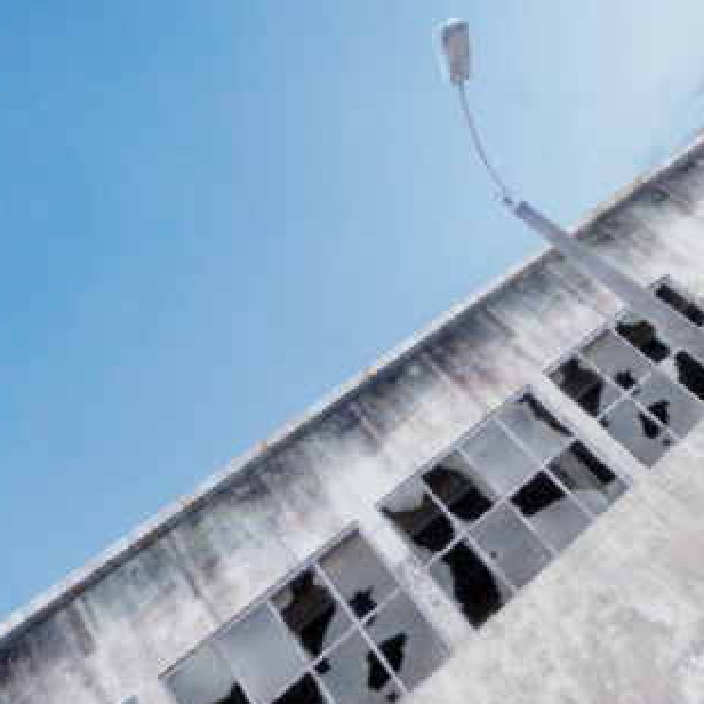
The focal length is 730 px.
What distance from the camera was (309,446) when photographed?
13.9m

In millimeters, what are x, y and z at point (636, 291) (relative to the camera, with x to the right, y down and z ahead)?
(3811, -830, 9420)

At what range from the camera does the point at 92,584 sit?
1293 cm

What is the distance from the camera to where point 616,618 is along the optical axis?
11616 millimetres

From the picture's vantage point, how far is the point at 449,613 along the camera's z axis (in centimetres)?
1200

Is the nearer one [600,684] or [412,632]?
[600,684]

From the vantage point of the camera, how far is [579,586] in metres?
11.9

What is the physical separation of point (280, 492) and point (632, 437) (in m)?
23.4

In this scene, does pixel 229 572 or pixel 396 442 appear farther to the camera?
pixel 396 442

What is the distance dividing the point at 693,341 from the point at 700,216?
8264 millimetres

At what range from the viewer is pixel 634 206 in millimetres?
16117

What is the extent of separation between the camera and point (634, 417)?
3038cm

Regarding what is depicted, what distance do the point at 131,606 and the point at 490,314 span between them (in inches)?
326

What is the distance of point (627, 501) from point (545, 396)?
93.0 inches

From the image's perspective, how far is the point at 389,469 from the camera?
44.0 ft

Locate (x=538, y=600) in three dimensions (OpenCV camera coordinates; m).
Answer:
(2.99, 3.82, 11.92)

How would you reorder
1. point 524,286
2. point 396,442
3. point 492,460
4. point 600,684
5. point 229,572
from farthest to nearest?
point 492,460 > point 524,286 > point 396,442 > point 229,572 > point 600,684

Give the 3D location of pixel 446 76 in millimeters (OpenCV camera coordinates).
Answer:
(1365, -3935, 9892)

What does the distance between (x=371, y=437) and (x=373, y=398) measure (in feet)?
2.66

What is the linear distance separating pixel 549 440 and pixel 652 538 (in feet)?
14.6

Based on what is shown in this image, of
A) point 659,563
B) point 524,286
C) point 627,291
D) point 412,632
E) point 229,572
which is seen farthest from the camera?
point 412,632

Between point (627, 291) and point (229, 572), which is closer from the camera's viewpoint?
point (627, 291)

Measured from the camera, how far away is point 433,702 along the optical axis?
11.4m
